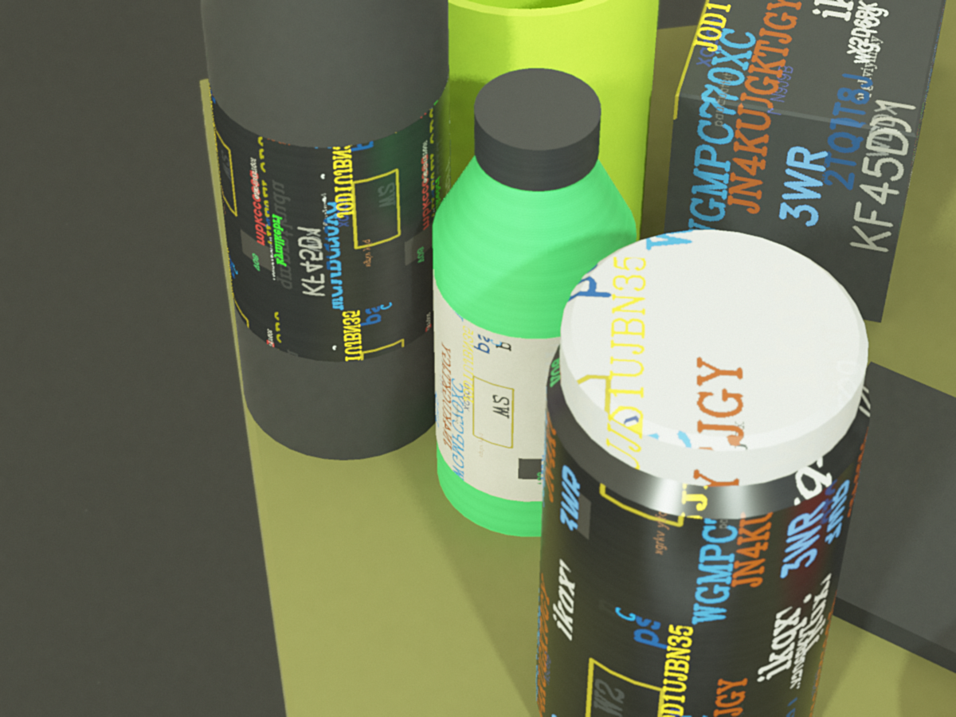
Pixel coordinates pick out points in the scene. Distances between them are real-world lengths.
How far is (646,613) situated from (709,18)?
21.9cm

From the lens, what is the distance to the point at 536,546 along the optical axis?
0.598m

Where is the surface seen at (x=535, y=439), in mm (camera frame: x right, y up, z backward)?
(15, -21, -571)

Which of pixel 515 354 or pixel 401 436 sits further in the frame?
pixel 401 436

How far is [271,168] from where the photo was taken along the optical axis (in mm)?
544

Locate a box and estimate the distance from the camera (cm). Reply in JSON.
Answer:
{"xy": [805, 129], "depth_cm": 61.1}

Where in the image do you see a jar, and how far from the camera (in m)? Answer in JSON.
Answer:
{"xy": [697, 480], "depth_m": 0.452}

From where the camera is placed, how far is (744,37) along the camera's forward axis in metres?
0.631

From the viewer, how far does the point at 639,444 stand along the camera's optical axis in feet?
1.477

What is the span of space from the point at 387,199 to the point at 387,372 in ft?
0.204

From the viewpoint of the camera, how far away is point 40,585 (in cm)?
172.5

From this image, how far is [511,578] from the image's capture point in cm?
59.1

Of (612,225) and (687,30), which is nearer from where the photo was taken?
(612,225)

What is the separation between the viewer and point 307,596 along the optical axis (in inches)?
23.09

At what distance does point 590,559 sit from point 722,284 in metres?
0.066

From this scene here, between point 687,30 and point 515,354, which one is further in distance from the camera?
point 687,30

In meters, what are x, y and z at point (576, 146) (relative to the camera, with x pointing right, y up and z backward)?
(0.023, 0.049, -0.517)

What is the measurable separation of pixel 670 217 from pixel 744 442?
0.211 meters

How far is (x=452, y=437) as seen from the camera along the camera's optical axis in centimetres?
58.7
